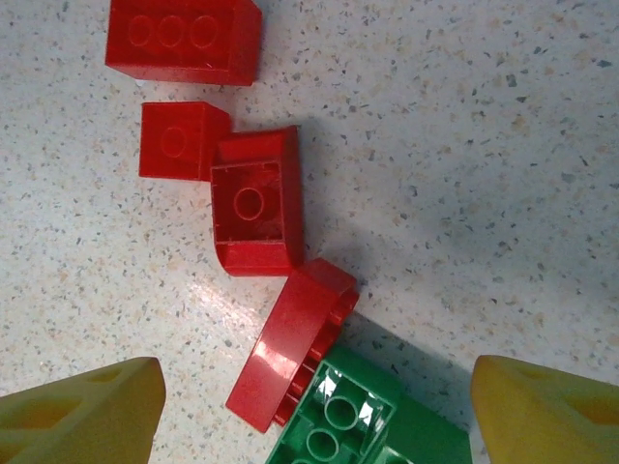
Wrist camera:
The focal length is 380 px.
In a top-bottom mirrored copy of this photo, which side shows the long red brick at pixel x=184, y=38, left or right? left
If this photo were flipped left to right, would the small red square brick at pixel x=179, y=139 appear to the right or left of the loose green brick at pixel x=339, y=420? right
